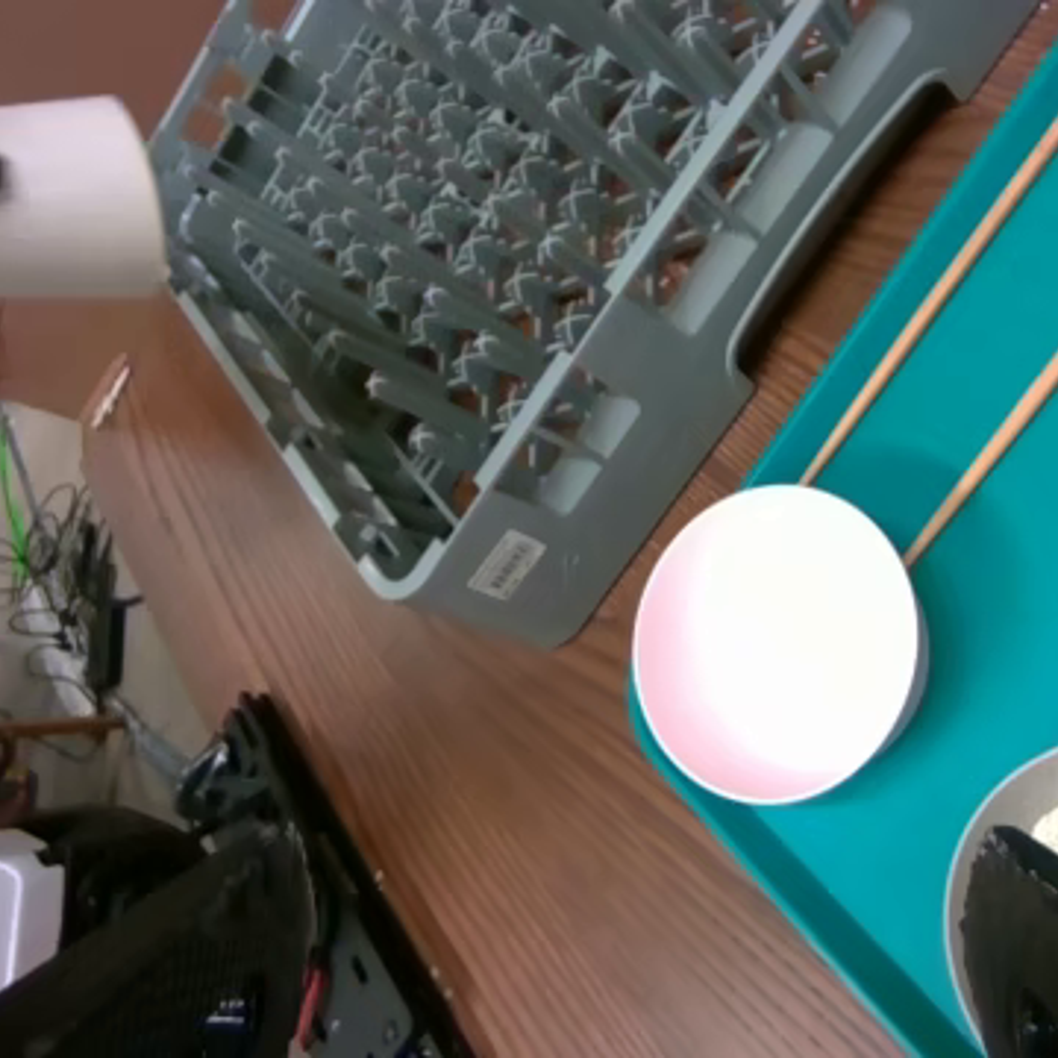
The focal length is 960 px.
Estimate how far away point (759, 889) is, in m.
0.391
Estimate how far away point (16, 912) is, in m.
0.378
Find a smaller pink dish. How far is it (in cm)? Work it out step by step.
Location: (780, 633)
Edges: (667, 755), (883, 539)
Span in pixels = sqrt((883 - 667)**2 + (755 - 539)**2) = 305 px
True span ~ 11.9 cm
Distance = focal length * true span / span in pixels = 960 * 11.9 / 305 = 37.5 cm
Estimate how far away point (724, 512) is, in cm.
38.6
